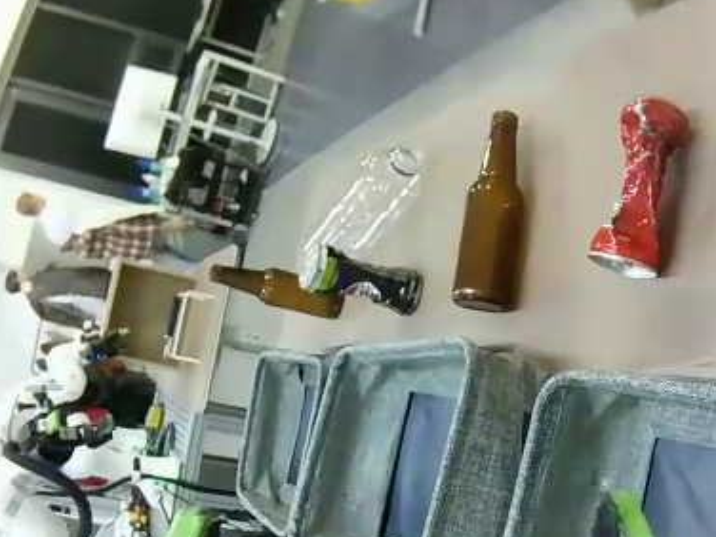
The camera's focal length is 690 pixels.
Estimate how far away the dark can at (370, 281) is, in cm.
78.3
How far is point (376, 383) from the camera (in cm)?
76.2
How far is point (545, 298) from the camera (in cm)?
59.4
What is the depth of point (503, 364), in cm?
51.8
